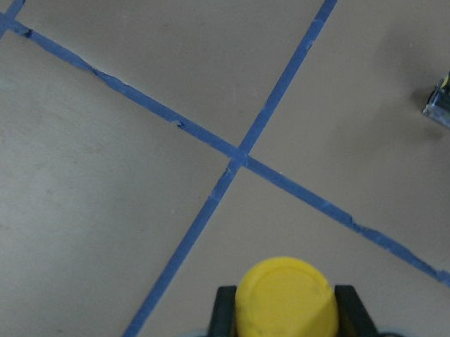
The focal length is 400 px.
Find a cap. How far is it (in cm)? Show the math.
Pixel: (285, 302)
Endpoints: (236, 315), (337, 315)
Apparent span = 337 - 236 = 101 px
Real span: about 3.6 cm
Distance from the camera = focal length * real span / apparent span = 400 * 3.6 / 101 = 14.3 cm
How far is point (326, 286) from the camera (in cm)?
14.8
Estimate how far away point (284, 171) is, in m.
0.333
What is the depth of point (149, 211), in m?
0.329
